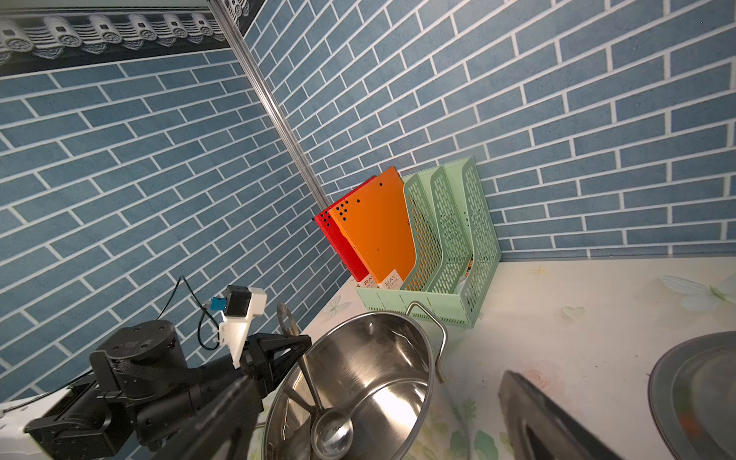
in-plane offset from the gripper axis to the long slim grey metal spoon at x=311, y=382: Left 0.105 m, down 0.317 m.
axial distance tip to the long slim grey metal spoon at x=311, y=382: 0.230 m.
